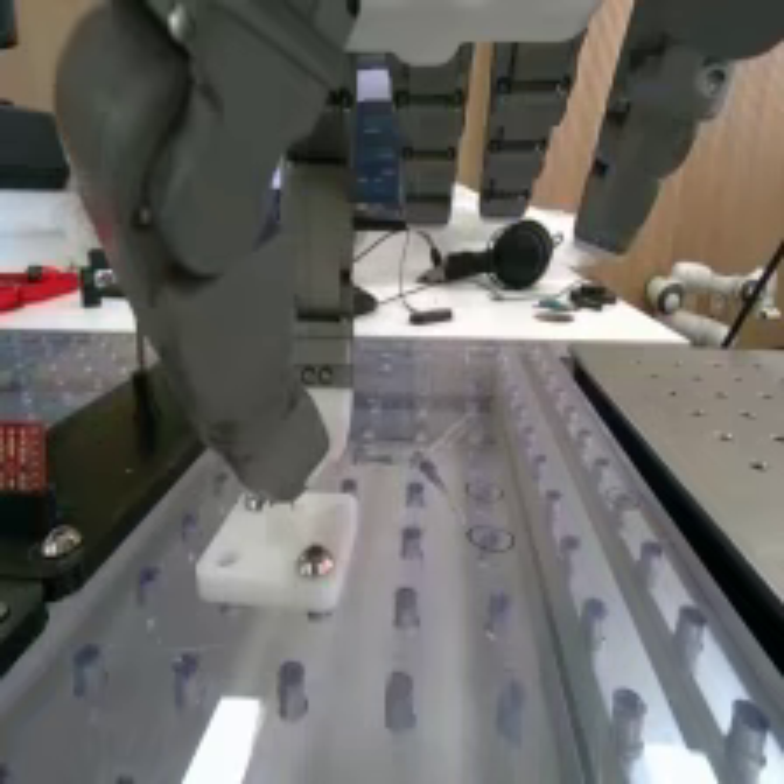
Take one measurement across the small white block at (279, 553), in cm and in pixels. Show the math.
Actual size ≈ 4.1 cm
Edge pixels: (204, 553), (351, 553)
Apparent size = 351 - 204 = 147 px
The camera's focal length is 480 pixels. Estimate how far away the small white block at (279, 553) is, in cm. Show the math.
Distance = focal length × actual size / apparent size = 480 × 4.1 / 147 = 13.4 cm
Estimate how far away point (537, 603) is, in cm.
13.0
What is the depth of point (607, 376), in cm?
29.1
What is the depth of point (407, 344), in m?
0.342
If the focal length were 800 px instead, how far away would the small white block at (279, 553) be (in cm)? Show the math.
Distance = focal length × actual size / apparent size = 800 × 4.1 / 147 = 22.3 cm
